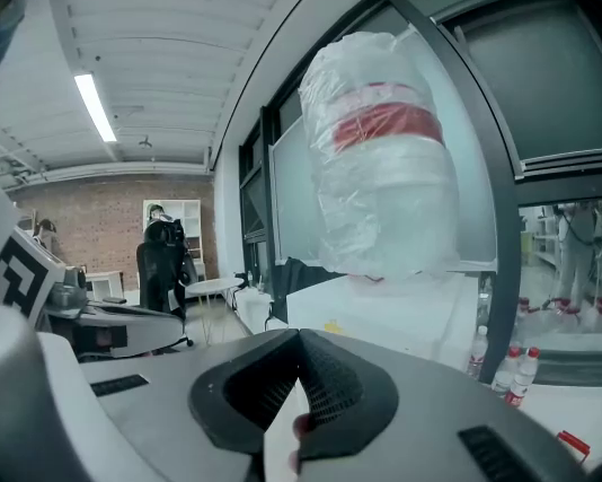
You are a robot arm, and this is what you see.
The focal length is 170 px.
<question>The dispenser at column 399, row 300 vs the spot at pixel column 176, row 269, which is nearer the lens?</question>
<answer>The dispenser at column 399, row 300, it seems.</answer>
<question>From where the camera stands, is the spot at pixel column 283, row 143 or the spot at pixel column 174, row 192 closer?</question>
<answer>The spot at pixel column 283, row 143 is closer to the camera.</answer>
<question>Using depth, how far is the spot at pixel column 218, row 191 from the dispenser at column 399, row 300?</question>
<answer>The distance is about 3.14 m.</answer>
<question>If I'm looking through this camera, how far away is the spot at pixel column 441, row 143?</question>
<answer>About 0.20 m.</answer>
<question>Let me check the distance from the spot at pixel column 401, row 207 to the spot at pixel column 176, row 269.</question>
<answer>About 1.54 m apart.</answer>
